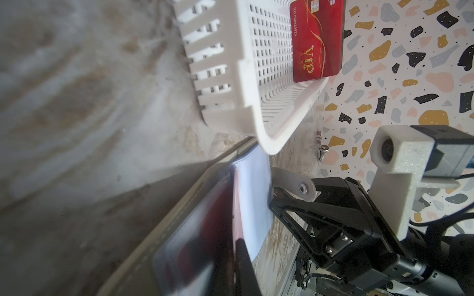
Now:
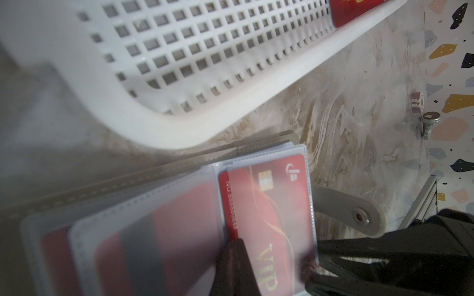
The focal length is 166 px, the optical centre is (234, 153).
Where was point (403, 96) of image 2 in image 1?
[314, 132]
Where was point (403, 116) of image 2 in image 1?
[313, 144]
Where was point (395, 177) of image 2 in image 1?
hidden
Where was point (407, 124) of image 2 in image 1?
[314, 150]
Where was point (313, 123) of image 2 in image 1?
hidden
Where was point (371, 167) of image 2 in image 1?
hidden
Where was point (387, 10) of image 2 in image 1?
[323, 86]
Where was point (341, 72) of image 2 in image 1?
hidden
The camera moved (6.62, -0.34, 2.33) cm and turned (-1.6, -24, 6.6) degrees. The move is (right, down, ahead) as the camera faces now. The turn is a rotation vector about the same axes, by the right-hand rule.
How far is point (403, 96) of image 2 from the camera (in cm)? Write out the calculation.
Same point in image 1: (314, 132)
Lens distortion: small
With the camera's turn undone = (314, 132) rotated by (1.6, 24, -6.6) degrees = (425, 100)
Shift in x = 425 - 403 = 22 px
Pixels from centre = 425 - 234 = 191 px
Depth = (focal length · move right - pixels from centre · move ahead) / shift = (166 · 6.62 - 191 · 2.33) / 22 = (1098.92 - 445.03) / 22 = 653.89 / 22 = 29.7 cm
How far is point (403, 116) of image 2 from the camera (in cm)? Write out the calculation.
Same point in image 1: (313, 144)
Lens distortion: small
With the camera's turn undone = (313, 144) rotated by (1.6, 24, -6.6) degrees = (425, 117)
Shift in x = 425 - 403 = 22 px
Pixels from centre = 425 - 234 = 191 px
Depth = (focal length · move right - pixels from centre · move ahead) / shift = (166 · 6.62 - 191 · 2.33) / 22 = (1098.92 - 445.03) / 22 = 653.89 / 22 = 29.7 cm
